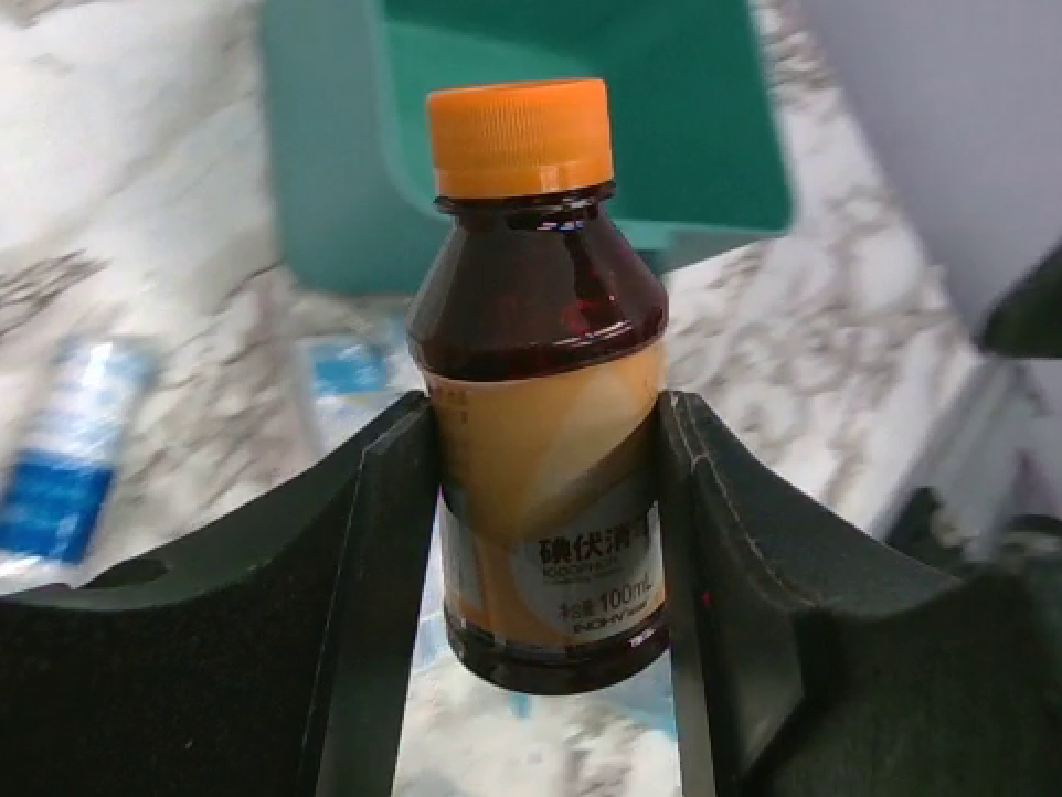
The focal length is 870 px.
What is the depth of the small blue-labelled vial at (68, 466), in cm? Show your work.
Physical size ~ 3.0 cm
Endpoints: (21, 446), (110, 484)
Size in the image = sqrt((110 - 21)**2 + (484 - 446)**2) = 97 px
Distance = focal length * physical size / size in the image = 870 * 3.0 / 97 = 26.9 cm
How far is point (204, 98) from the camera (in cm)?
37.6
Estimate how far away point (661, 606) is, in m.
0.152
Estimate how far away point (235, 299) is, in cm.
36.4
